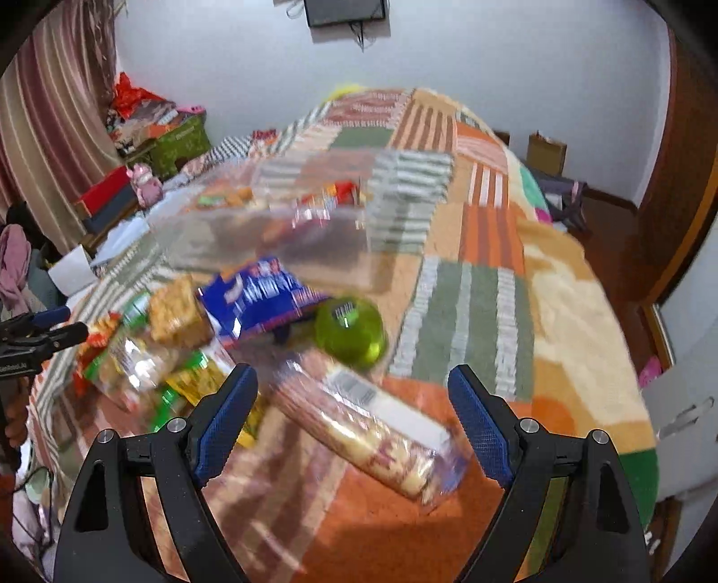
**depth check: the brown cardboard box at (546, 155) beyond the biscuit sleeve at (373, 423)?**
yes

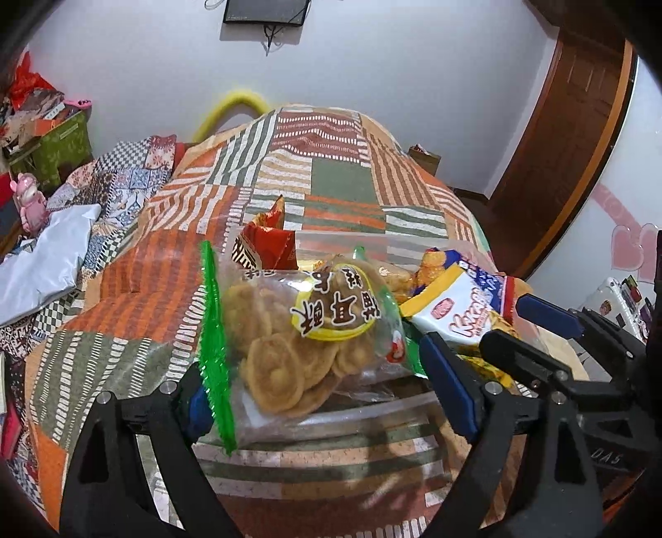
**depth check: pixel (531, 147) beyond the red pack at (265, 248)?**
yes

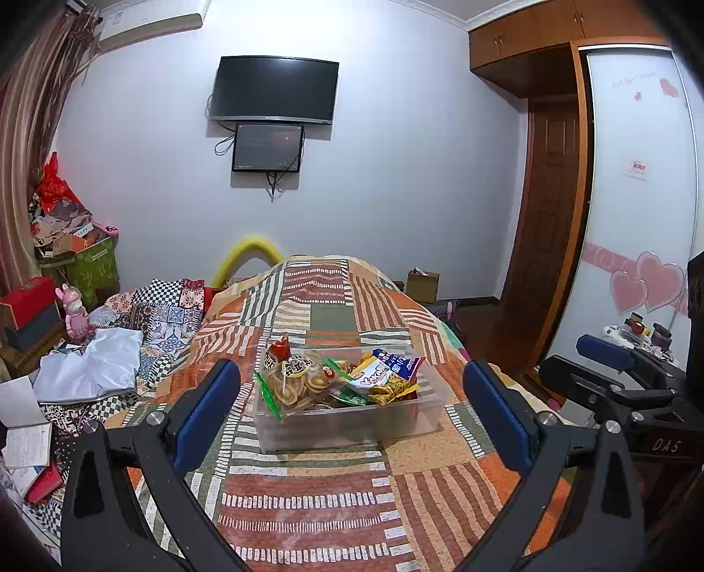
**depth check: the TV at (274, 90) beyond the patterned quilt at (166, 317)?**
yes

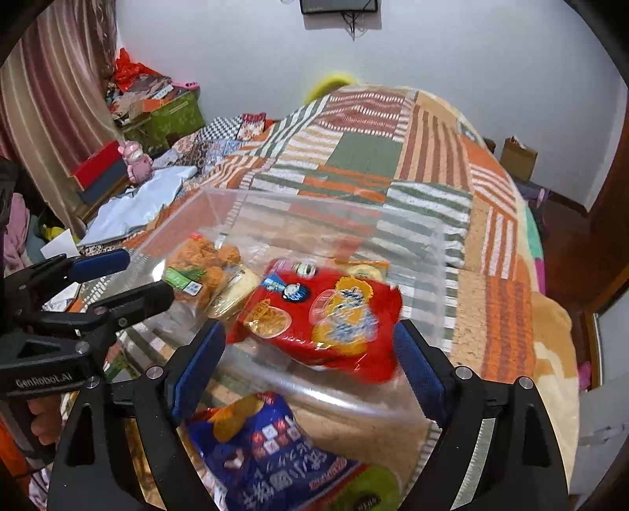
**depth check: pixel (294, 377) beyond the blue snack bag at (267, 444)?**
yes

